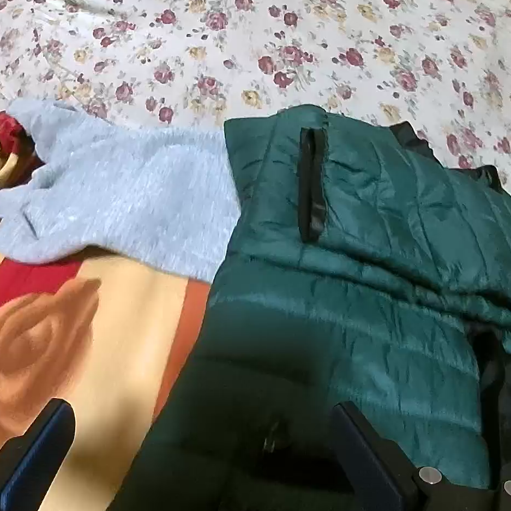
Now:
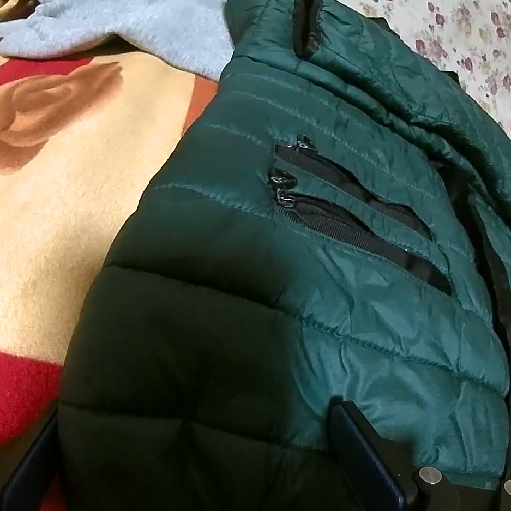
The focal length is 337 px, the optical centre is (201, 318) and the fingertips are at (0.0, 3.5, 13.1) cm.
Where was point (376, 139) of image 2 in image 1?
[391, 348]
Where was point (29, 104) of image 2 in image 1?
[11, 361]
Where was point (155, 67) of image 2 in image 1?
[138, 288]
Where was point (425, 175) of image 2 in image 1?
[449, 376]
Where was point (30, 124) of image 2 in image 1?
[12, 394]
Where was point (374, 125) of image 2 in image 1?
[395, 314]
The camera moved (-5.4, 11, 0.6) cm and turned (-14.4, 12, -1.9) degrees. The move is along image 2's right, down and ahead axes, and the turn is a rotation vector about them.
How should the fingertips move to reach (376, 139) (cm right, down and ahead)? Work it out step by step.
In image 1: (391, 348)
Lens distortion: too large to triangulate
Estimated depth ≈ 20.5 cm
Right of the camera ≈ 13.2 cm
Down from the camera ≈ -13.5 cm
From the fingertips = (right, down, depth) − fingertips = (13.2, -13.5, 20.5) − (0.0, 3.5, 13.1) = (13.2, -17.0, 7.4) cm
Between the fingers? no
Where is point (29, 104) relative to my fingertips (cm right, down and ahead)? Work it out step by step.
In image 1: (11, 361)
Lens distortion: too large to triangulate
Estimated depth ≈ 15.9 cm
Right of the camera ≈ -10.8 cm
Down from the camera ≈ -13.4 cm
From the fingertips = (right, down, depth) − fingertips = (-10.8, -13.4, 15.9) − (0.0, 3.5, 13.1) = (-10.8, -16.9, 2.8) cm
Between the fingers? no
